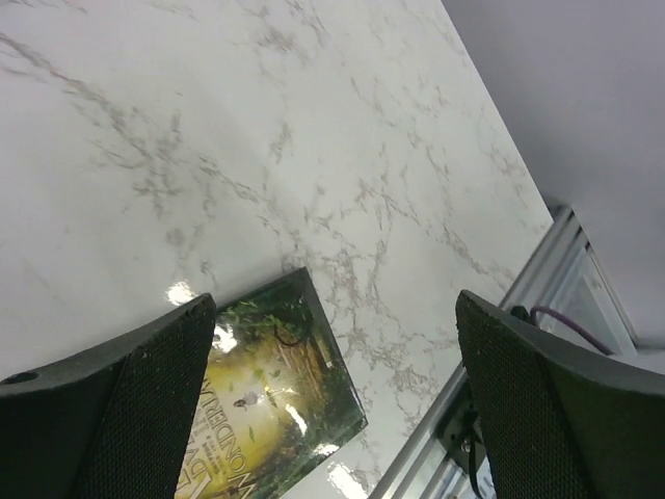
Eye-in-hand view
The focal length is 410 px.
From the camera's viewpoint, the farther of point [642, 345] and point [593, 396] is point [642, 345].
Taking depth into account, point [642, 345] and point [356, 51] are 0.647 metres apart.
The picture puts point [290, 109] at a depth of 0.363 metres.
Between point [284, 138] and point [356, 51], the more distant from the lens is point [356, 51].
